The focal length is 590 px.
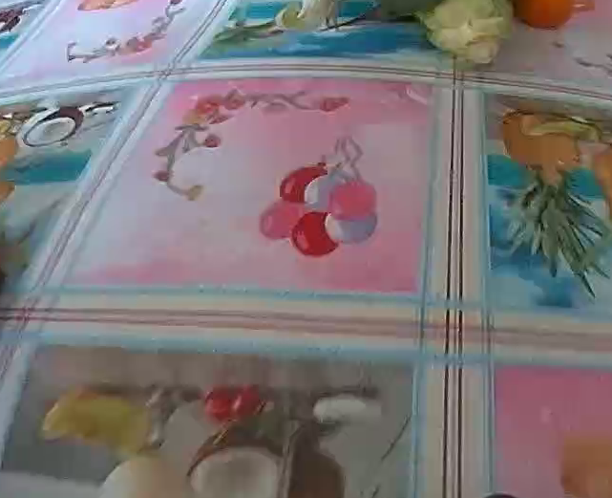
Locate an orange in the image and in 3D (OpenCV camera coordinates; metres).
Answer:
(544,3), at (0.119, -0.141, 0.286)

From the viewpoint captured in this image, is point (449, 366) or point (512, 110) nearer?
point (449, 366)

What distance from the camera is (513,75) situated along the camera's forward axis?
261mm

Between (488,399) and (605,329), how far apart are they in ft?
0.152

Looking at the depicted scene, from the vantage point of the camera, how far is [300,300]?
0.177 m

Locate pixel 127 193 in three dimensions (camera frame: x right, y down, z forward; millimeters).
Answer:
(-71, -23, 223)

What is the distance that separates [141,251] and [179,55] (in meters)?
0.142

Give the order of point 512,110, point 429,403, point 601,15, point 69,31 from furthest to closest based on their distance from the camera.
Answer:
1. point 69,31
2. point 601,15
3. point 512,110
4. point 429,403

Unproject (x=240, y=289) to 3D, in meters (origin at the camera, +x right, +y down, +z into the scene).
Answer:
(-0.021, 0.012, 0.183)

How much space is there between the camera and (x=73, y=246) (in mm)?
207

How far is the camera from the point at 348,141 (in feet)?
0.752

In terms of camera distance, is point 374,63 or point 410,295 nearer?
point 410,295

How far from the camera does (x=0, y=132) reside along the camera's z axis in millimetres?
276

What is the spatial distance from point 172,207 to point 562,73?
0.634ft

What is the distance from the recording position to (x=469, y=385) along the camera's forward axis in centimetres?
15.0

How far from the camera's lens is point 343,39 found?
29.3cm

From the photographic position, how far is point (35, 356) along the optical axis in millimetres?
176

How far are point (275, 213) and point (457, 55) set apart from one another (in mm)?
127
